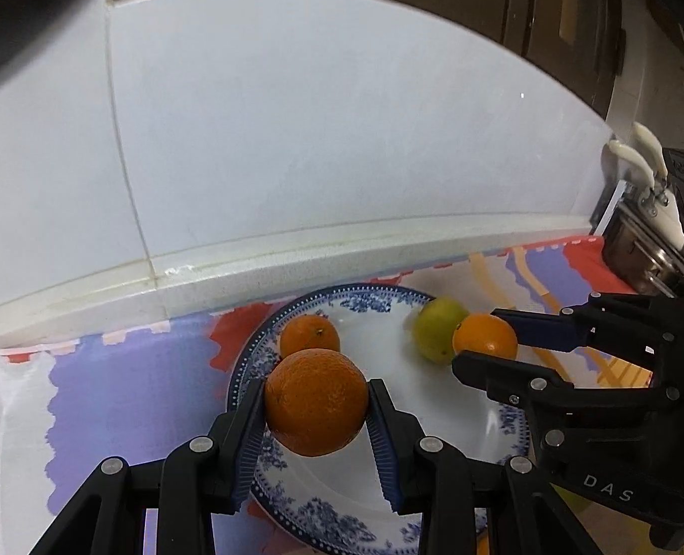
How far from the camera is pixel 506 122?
0.811 ft

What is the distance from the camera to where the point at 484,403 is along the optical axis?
0.663 ft

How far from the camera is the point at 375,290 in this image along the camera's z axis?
0.268m

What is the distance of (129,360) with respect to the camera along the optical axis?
18.7 centimetres

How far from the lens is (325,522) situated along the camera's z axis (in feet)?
0.413

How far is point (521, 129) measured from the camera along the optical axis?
0.259m

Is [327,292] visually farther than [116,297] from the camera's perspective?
Yes

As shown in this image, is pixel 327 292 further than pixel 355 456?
Yes

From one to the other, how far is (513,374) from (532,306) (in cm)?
24.8

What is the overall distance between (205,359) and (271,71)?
20.1 centimetres

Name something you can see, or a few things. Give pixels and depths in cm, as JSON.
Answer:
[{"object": "patchwork cloth", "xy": [128, 399], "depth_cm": 16.6}]

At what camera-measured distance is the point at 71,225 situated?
14.8 cm

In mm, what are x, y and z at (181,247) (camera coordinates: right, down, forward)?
(-117, -24, 205)

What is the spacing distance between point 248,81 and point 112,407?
235 mm

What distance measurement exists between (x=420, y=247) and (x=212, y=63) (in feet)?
0.772

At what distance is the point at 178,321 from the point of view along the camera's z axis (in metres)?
0.218

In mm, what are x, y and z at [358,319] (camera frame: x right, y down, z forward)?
(14, 34, 249)

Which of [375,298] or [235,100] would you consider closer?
[235,100]
